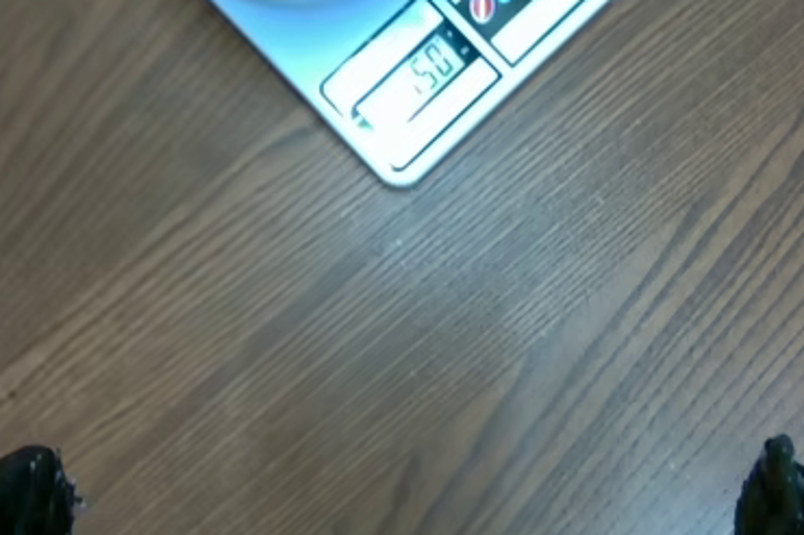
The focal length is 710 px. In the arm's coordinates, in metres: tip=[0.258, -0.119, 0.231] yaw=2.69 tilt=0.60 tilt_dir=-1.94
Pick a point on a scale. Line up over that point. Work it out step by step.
Scale: pixel (407, 38)
Spot straight below the gripper: (438, 383)
Error right in the picture ~ -0.014 m
Error up in the picture ~ 0.160 m
Picture right, in the arm's axes = (cos(yaw), sin(yaw)) = (cos(2.69), sin(2.69)) = (-0.900, 0.436)
Picture up, in the arm's axes = (-sin(yaw), cos(yaw)) = (-0.436, -0.900)
Move = error right * picture right + error up * picture up = -0.014 * (-0.900, 0.436) + 0.160 * (-0.436, -0.900) = (-0.057, -0.150) m
New position = tip + move = (0.258, -0.119) + (-0.057, -0.150) = (0.201, -0.269) m
Distance to move = sqrt((-0.057)**2 + (-0.150)**2) = 0.160 m
Lined up before the move (within 0.02 m)? 0.160 >= 0.02, so no
